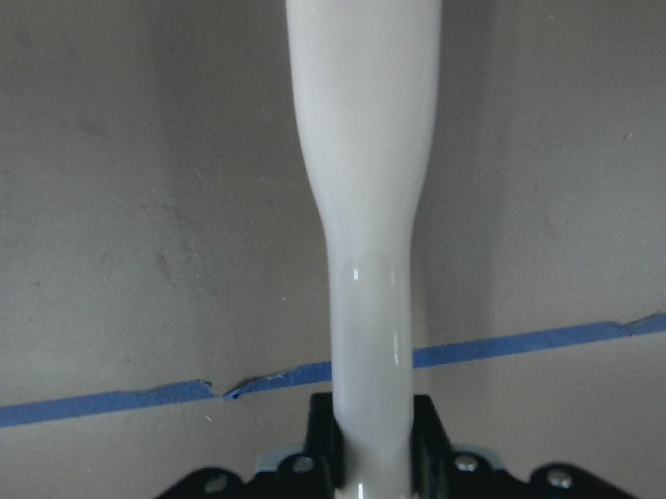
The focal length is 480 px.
Input: What depth would a depth sensor at the camera report for the spot at pixel (590, 160)? Reply in plain English.
Output: 202 mm from the camera.
Input: What's the as-the-crow-flies distance from the spot at pixel (257, 291) to the spot at pixel (301, 364)? Reply in plain English.
Output: approx 40 mm
Input: Give the depth of the spot at pixel (366, 233) relative to the camera. Reply in plain English.
Output: It's roughly 129 mm from the lens.
Input: closer one? the spot at pixel (175, 62) / the spot at pixel (257, 291)
Reply in plain English.
Output: The closer one is the spot at pixel (175, 62).
Input: Depth to the spot at pixel (449, 174), please. Reply in plain English.
Output: About 197 mm.
Input: the depth at the spot at pixel (301, 364)? Reply in plain English.
Output: Somewhere near 215 mm.
Input: Need depth of the spot at pixel (75, 422) from the camera. Reply in plain English.
Output: About 211 mm from the camera.
